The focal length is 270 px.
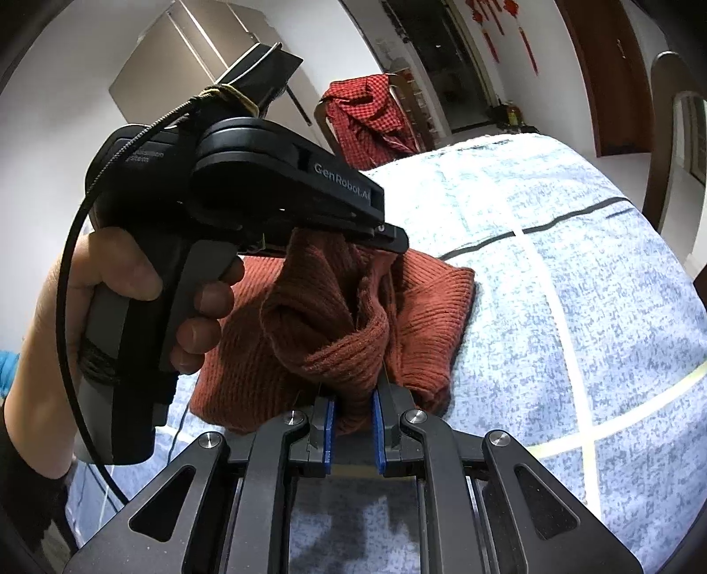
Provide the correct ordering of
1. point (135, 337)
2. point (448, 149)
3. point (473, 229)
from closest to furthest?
point (135, 337), point (473, 229), point (448, 149)

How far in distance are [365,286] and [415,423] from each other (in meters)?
0.064

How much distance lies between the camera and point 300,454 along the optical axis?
0.069m

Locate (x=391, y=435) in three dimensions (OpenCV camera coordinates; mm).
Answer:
(12, 42, 74)

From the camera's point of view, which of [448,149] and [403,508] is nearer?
[403,508]

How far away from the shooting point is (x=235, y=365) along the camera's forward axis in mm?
123

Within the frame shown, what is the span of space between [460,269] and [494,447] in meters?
0.132

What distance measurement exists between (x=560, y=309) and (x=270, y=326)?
0.506 ft

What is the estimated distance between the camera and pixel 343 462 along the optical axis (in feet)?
0.432

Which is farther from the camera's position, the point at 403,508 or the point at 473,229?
the point at 473,229

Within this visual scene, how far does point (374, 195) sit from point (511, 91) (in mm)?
3189

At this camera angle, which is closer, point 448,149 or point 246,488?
point 246,488

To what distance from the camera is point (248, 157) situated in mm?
65

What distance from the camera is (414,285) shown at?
0.175 m

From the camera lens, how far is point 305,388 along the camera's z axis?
10.1 centimetres

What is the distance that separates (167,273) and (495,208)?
0.244m

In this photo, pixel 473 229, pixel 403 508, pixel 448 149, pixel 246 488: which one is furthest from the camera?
pixel 448 149

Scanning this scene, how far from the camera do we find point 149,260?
74 mm

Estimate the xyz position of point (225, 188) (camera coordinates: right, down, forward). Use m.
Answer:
(-0.038, -0.033, 0.071)

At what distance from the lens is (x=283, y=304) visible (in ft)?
0.320

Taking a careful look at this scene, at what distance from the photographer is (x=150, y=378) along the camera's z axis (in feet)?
0.267

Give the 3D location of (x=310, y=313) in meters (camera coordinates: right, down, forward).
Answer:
(-0.015, 0.006, 0.099)

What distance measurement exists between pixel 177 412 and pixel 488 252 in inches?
12.72
